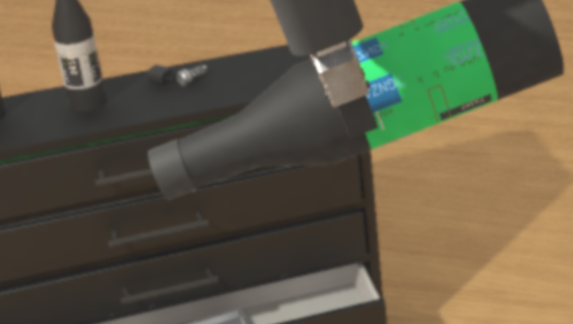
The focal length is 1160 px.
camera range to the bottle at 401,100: 619 mm
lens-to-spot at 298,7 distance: 541 mm
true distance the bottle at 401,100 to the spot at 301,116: 54 mm
